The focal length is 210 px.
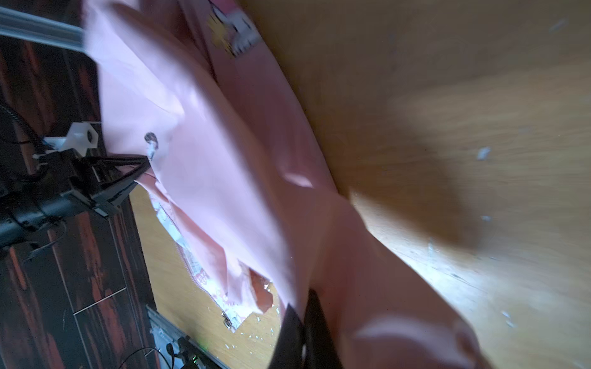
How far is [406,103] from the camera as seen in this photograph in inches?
6.64

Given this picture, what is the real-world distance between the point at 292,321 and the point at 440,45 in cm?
19.0

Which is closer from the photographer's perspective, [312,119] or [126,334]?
[312,119]

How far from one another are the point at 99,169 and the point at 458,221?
44.0cm

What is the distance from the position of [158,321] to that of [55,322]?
22.3 cm

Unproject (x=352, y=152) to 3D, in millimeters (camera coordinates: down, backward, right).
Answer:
(-29, -203, 56)

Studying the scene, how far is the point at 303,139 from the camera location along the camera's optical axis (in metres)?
0.211

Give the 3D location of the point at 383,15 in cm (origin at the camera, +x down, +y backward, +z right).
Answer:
(-12.6, -16.5, 7.1)

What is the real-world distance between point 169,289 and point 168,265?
0.250ft

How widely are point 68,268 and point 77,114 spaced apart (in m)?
0.375

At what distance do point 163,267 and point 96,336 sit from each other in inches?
11.61

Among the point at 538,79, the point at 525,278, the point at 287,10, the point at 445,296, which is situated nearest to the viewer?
the point at 538,79

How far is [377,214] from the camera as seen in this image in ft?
0.659

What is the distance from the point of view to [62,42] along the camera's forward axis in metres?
0.539

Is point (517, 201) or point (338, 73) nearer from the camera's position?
point (517, 201)

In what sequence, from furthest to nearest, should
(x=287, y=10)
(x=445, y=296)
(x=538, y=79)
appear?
(x=287, y=10)
(x=445, y=296)
(x=538, y=79)

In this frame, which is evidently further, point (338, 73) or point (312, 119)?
point (312, 119)

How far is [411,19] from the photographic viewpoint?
0.156m

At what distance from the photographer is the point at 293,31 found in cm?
21.3

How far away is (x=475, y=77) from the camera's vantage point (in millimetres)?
142

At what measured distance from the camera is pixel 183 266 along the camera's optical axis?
1.588 feet

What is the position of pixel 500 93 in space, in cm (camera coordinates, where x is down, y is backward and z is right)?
(-5.7, -13.6, 13.6)

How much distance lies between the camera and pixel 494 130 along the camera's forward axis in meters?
0.142
